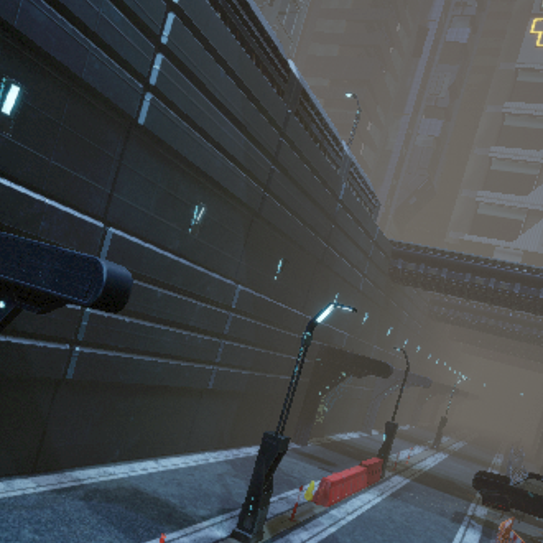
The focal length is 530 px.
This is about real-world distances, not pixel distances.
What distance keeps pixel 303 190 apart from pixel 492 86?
67.3 m

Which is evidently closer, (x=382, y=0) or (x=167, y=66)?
(x=167, y=66)

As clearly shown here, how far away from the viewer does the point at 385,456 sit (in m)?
21.3

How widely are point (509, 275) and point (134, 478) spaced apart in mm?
23135

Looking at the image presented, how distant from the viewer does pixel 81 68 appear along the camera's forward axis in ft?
36.7

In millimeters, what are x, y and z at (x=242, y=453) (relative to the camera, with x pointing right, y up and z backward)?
(-1088, -7007, -19311)

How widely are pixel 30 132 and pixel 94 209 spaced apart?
2084mm

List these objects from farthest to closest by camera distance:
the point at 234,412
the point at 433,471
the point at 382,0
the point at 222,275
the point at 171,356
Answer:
the point at 382,0 → the point at 433,471 → the point at 234,412 → the point at 222,275 → the point at 171,356

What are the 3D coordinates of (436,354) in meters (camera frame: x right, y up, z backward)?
(18.16, -9.31, -56.00)

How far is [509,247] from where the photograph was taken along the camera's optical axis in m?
66.7

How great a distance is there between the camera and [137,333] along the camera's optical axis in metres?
13.7

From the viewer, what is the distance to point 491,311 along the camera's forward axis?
1667 inches

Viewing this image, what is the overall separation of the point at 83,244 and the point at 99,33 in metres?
4.11

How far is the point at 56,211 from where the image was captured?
36.5 feet

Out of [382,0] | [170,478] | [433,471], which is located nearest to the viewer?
[170,478]

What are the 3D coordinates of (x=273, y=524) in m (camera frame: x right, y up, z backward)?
(0.06, -6.43, -12.50)

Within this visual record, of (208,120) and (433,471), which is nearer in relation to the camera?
(208,120)

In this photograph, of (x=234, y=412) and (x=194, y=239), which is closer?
(x=194, y=239)

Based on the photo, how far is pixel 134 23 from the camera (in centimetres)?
1244

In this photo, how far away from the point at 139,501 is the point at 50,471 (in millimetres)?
2293

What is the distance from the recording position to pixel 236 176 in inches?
645

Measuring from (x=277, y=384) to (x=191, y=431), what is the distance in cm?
545

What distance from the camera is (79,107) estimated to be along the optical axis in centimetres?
1154
